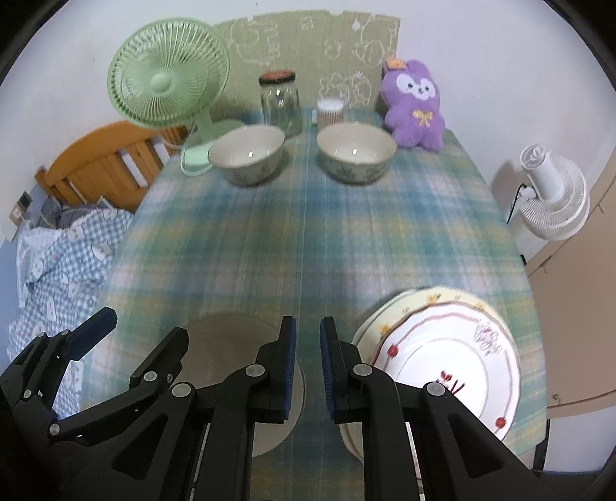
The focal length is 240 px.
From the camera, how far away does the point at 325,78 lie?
0.426m

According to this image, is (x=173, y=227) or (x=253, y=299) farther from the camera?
(x=173, y=227)

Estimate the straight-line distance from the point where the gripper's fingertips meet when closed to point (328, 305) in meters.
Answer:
0.139

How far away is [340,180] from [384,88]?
0.829 feet

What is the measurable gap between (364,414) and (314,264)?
0.236 meters

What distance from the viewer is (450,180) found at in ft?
1.202

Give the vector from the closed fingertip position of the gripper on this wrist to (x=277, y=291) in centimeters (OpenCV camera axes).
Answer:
(-3.5, -0.3, 14.8)

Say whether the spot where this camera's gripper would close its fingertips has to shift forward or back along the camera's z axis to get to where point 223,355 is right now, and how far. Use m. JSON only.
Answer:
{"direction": "forward", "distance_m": 0.029}

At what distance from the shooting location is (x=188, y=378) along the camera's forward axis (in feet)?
0.517

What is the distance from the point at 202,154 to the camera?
421 millimetres

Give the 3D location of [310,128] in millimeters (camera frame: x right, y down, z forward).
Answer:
(9, -298, 465)

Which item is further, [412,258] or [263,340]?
[412,258]

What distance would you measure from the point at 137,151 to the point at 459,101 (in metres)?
0.942

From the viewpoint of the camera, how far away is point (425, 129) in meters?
0.374

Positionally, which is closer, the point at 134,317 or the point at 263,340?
the point at 263,340

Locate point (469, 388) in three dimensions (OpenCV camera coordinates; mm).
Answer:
(169, 129, 177)

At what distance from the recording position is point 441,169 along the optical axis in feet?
1.252

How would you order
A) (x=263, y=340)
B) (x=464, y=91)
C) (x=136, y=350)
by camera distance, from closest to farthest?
(x=263, y=340)
(x=136, y=350)
(x=464, y=91)

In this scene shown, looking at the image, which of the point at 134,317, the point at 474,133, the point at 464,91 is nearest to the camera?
the point at 134,317

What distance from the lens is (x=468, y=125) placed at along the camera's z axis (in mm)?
460

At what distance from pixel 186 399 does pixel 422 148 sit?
1.767ft

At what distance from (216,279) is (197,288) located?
28 mm

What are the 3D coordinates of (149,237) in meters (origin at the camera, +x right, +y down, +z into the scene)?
(-0.265, -0.044, 0.336)

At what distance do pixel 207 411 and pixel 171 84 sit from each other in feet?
1.315

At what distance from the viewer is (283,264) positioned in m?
0.296

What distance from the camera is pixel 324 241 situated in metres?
0.309

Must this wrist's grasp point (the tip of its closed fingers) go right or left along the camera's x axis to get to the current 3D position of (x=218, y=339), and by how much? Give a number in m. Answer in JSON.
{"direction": "left", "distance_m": 0.068}
